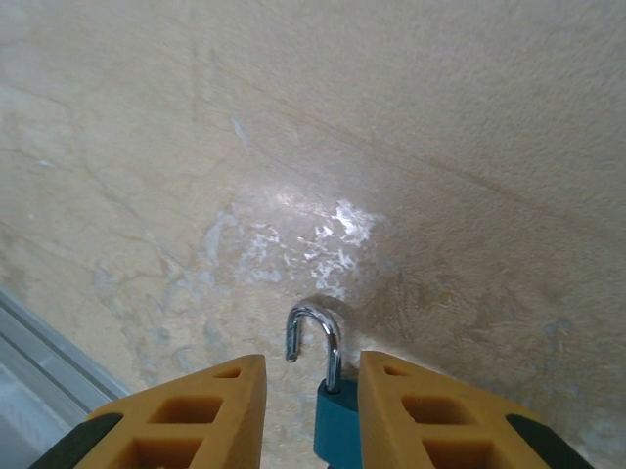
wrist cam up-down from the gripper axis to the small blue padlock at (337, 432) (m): 0.026 down
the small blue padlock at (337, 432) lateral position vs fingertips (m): 0.007 right
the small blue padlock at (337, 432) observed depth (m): 0.107
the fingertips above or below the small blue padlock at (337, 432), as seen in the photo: above
